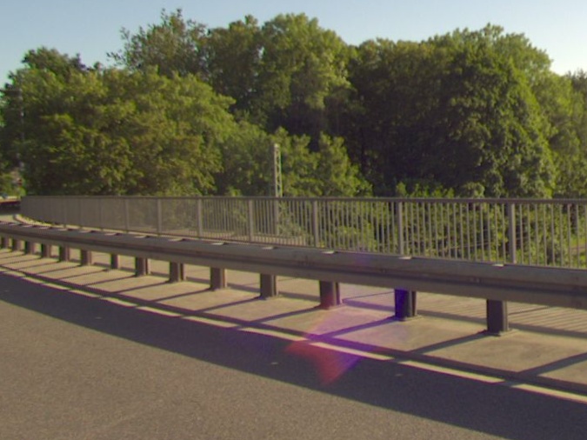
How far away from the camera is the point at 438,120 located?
77477 mm

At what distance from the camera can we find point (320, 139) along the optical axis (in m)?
78.3

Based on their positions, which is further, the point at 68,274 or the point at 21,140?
the point at 21,140

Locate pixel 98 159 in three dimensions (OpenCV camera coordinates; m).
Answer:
(-11.58, -3.68, 56.64)

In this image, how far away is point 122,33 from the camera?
83.9 m

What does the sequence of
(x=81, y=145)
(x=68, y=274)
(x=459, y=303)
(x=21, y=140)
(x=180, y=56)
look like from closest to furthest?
(x=459, y=303)
(x=68, y=274)
(x=81, y=145)
(x=21, y=140)
(x=180, y=56)

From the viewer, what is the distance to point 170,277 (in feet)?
43.8

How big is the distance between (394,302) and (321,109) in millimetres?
68932

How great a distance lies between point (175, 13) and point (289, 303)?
73.8m

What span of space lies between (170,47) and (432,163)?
25903 millimetres

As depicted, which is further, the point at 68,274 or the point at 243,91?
the point at 243,91

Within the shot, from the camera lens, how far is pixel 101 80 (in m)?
66.6

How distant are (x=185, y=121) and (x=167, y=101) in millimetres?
2219

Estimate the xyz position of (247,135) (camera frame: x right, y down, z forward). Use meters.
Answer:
(-3.37, -6.30, 68.22)

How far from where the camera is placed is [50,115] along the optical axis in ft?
214

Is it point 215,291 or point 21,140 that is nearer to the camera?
point 215,291

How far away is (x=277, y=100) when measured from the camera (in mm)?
78976

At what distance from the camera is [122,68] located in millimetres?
82255

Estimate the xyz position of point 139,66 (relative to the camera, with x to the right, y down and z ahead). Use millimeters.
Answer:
(-13560, -13623, 82722)

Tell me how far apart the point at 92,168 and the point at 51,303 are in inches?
1772

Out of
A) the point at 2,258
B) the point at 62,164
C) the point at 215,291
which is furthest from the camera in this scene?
the point at 62,164

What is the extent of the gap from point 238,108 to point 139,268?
66.5m

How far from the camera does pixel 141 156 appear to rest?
59.7 meters
